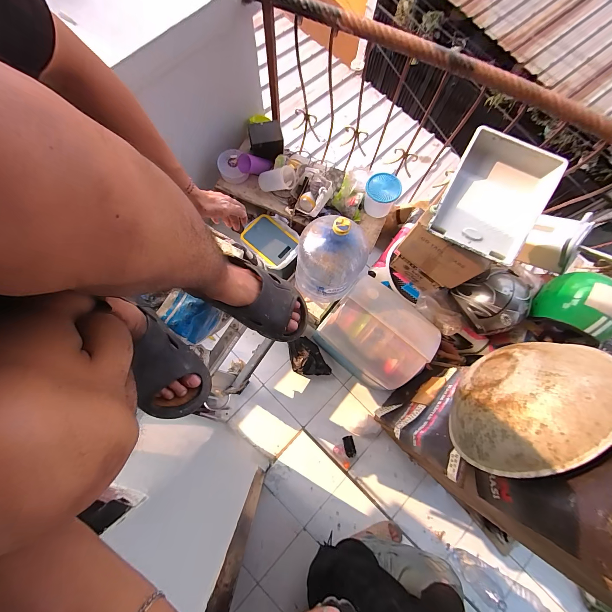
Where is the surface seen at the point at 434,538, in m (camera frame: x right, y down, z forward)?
(0.622, 1.125, 1.372)

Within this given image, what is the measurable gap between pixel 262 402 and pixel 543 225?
148.6 centimetres

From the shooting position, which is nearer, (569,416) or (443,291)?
(569,416)

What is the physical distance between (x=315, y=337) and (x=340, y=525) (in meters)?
0.89

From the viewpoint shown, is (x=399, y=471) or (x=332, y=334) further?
(x=399, y=471)

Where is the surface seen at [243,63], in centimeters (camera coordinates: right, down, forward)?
(-24.0, -93.0, 108.9)

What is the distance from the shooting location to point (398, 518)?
4.502 ft

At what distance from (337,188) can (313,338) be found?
2.485 feet

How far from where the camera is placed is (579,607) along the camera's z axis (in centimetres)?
135.9

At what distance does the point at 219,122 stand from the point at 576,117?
130.4 centimetres

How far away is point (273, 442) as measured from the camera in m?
1.42

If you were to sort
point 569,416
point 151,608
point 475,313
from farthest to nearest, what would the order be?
1. point 475,313
2. point 569,416
3. point 151,608

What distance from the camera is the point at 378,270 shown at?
1.32 meters

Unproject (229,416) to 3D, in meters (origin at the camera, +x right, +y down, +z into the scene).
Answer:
(-0.383, 0.553, 1.420)

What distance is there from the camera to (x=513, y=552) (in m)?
1.38

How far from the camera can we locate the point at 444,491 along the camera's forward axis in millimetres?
1449

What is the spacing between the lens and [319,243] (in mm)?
1002

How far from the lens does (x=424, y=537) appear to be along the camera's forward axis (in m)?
1.37

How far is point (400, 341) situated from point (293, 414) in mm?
696

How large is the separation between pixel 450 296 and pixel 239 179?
105.6 centimetres

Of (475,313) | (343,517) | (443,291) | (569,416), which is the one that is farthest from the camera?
(343,517)

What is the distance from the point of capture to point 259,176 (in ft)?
4.13
